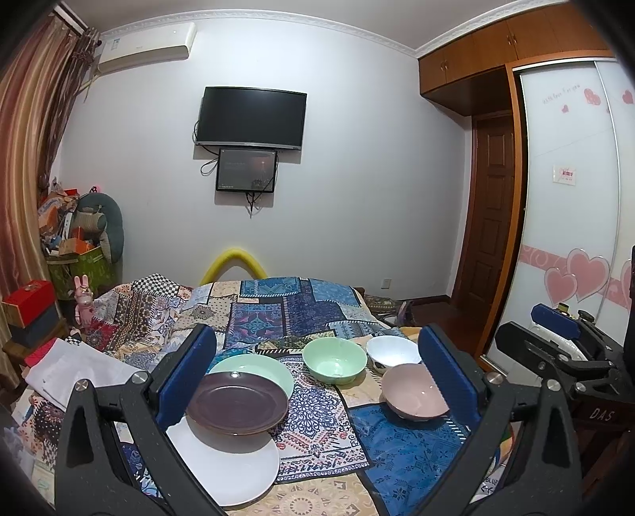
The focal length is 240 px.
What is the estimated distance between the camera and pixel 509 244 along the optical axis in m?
1.107

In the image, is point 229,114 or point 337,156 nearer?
point 229,114

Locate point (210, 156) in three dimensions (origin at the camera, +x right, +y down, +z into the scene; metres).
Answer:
(-0.747, -0.691, 1.469)

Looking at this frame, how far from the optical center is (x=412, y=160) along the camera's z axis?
1.911 meters

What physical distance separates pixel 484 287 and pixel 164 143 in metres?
2.908

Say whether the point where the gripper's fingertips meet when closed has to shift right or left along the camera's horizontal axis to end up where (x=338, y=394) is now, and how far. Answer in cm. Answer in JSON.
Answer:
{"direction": "right", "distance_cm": 4.2}

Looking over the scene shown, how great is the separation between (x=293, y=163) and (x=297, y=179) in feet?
0.396

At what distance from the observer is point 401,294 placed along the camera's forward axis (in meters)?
2.243

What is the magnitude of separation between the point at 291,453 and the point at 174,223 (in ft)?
5.406

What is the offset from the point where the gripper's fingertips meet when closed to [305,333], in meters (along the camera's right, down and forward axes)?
(-0.042, 0.220, 0.652)

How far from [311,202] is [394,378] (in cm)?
147.5

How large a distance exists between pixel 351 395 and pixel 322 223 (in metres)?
1.489

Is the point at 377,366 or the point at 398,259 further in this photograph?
the point at 398,259

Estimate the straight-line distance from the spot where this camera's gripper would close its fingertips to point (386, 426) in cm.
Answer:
38.0

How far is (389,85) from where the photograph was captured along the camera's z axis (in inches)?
65.81

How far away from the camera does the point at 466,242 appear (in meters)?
2.152

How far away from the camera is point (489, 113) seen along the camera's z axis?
5.377ft

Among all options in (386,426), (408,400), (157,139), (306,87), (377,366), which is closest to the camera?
(386,426)

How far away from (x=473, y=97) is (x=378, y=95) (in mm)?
882

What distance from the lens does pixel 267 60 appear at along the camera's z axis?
53.85 inches

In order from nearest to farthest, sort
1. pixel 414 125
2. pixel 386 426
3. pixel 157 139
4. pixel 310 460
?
pixel 310 460 → pixel 386 426 → pixel 157 139 → pixel 414 125

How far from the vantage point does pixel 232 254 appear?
1.654 metres

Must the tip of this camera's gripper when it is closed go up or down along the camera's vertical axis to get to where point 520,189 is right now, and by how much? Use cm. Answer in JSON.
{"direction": "up", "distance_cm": 41.8}

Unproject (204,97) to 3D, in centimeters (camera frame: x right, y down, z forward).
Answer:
(-77.5, -109.2, 127.5)

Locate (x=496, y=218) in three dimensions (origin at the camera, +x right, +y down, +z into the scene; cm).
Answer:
(161.2, -34.4, 176.0)

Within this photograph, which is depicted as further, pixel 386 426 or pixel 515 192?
pixel 515 192

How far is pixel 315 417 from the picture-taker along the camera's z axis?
37.8cm
